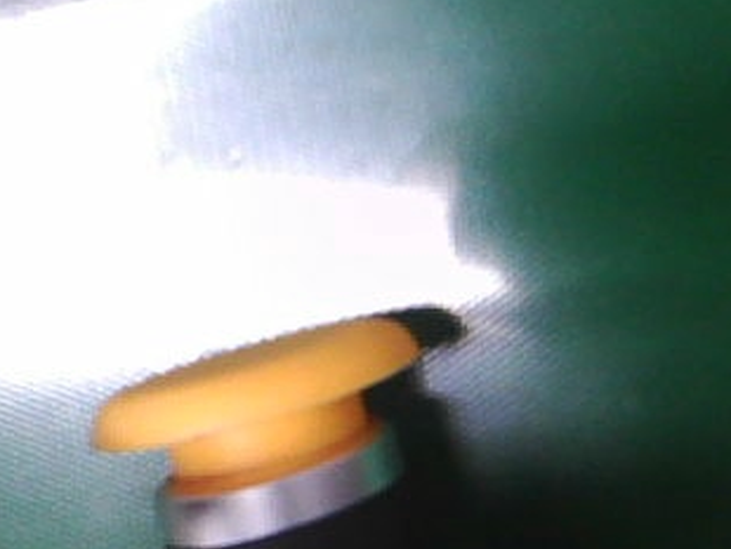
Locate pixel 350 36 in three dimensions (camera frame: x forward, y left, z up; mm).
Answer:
(152, 2, 32)

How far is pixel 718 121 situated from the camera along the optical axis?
0.475 ft

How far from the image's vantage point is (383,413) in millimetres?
155

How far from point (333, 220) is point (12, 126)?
0.157 ft

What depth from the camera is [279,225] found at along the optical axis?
0.156 meters

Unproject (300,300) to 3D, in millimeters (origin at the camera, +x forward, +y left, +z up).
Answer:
(156, 9, -3)

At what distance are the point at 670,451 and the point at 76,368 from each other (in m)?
0.080

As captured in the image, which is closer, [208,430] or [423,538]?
[208,430]

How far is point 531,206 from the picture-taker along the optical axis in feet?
0.490

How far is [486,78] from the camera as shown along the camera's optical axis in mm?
149

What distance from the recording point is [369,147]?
0.153 meters

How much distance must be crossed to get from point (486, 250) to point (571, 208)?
1.2 centimetres

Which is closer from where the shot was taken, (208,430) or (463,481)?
(208,430)

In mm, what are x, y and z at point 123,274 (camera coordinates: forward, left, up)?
(161, 33, 0)

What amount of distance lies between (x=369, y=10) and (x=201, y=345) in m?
0.051

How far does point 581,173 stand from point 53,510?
86 millimetres

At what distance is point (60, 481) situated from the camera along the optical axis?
16.4 cm

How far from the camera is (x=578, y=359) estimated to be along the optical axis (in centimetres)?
14.9

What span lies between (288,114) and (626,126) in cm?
4.4

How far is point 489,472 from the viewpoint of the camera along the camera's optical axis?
0.500 feet
